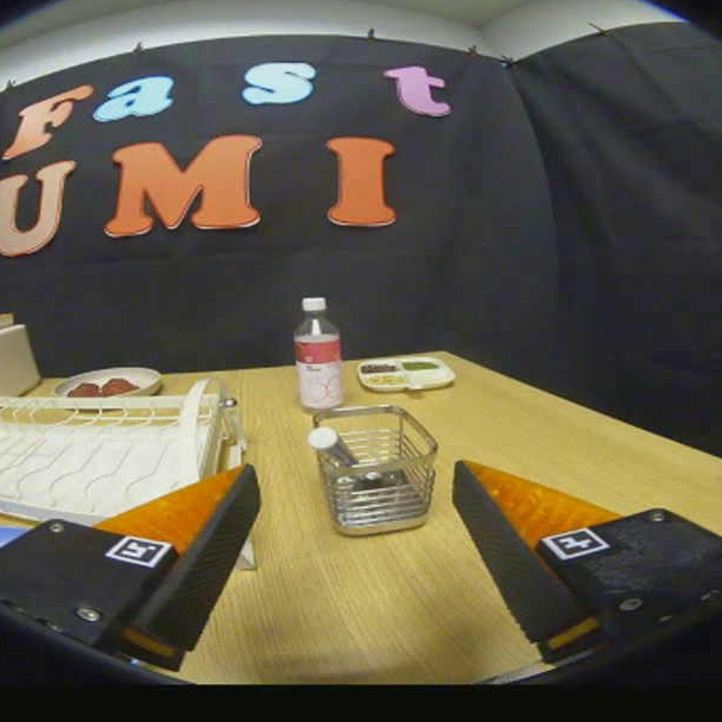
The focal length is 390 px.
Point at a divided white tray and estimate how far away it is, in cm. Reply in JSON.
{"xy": [406, 373], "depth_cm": 64.2}
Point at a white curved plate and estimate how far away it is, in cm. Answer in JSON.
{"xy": [134, 377], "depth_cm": 68.6}
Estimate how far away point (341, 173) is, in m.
0.79
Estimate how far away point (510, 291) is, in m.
0.91
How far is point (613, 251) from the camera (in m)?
0.77
